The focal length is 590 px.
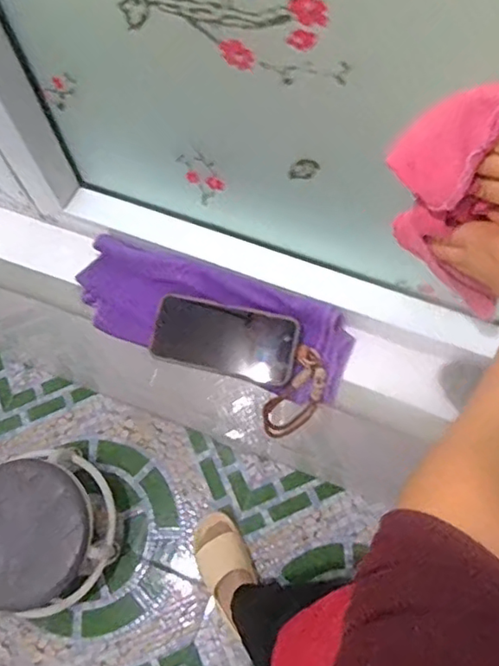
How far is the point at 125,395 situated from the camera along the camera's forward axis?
134.1 centimetres

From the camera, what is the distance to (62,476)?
1093 mm

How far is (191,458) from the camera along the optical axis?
1.305 metres

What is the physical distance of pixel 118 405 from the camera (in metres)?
1.345

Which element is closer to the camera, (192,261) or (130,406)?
(192,261)

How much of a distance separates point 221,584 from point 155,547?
0.179 m

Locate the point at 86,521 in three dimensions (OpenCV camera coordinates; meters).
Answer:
(-0.300, 0.346, 1.071)

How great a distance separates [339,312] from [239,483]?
0.718 meters

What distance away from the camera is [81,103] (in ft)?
1.869

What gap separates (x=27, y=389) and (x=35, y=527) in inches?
15.36

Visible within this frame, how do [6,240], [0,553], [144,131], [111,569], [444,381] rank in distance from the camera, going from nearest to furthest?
[144,131]
[444,381]
[6,240]
[0,553]
[111,569]

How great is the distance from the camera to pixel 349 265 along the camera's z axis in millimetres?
659

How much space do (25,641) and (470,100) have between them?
4.072ft

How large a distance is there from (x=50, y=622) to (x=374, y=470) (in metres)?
0.725

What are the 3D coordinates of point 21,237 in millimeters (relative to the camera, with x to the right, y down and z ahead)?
(-293, -122, 750)

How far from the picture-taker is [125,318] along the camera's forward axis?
69.4cm

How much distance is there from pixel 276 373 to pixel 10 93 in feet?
1.277

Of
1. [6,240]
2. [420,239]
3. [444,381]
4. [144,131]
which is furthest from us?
[6,240]

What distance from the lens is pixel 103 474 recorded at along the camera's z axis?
48.77 inches

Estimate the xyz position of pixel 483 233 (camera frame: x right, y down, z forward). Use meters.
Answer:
(0.171, -0.072, 0.442)

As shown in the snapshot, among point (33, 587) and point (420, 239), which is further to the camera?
point (33, 587)

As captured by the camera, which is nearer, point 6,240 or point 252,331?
point 252,331

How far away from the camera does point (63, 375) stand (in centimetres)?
136.1
